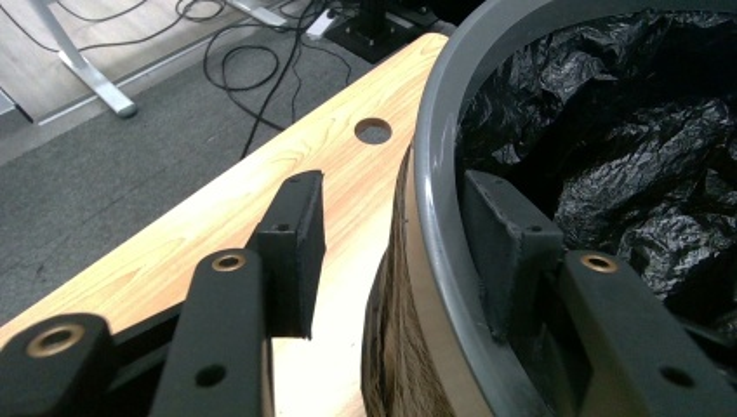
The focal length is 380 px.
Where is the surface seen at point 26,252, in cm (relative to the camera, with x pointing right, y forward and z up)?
(-96.2, 105.7, -12.8)

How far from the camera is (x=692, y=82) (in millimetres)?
198

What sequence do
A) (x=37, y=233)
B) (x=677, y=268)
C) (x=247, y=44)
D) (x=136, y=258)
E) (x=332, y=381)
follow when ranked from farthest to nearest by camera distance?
(x=247, y=44), (x=37, y=233), (x=136, y=258), (x=332, y=381), (x=677, y=268)

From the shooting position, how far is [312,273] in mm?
89

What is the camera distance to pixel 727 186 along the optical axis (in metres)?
0.194

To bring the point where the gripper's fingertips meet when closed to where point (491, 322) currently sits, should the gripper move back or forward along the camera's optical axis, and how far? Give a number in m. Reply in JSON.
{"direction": "back", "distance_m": 0.031}

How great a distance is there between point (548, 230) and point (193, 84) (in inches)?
65.43

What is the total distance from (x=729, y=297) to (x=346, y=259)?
28.3 cm

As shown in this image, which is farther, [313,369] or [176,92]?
[176,92]

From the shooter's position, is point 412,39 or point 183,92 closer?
point 183,92

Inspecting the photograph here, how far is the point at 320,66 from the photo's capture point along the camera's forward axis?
1568mm

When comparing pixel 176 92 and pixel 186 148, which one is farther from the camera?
pixel 176 92

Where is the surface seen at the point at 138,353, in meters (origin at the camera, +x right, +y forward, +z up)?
(-0.041, 0.067, -0.026)

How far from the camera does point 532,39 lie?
17.4cm

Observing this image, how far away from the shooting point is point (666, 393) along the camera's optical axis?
47mm

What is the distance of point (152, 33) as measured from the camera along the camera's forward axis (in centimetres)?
167.6

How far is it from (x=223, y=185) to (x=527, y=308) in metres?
0.412

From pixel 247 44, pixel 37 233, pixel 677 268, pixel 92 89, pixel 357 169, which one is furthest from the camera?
pixel 247 44

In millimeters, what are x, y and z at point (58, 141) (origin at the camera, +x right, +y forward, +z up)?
(-1074, 1299, 230)

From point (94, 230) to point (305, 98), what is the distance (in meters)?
0.828

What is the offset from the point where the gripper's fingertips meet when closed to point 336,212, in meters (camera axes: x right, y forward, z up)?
(-0.044, 0.306, 0.001)

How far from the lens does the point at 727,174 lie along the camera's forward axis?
19.5 centimetres

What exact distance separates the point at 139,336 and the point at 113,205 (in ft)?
4.320

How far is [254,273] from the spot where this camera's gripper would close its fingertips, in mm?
53

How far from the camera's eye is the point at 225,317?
0.060 metres

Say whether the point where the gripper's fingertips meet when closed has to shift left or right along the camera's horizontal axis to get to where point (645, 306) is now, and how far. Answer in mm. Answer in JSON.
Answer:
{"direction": "right", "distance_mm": 35}

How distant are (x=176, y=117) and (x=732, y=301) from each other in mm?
1534
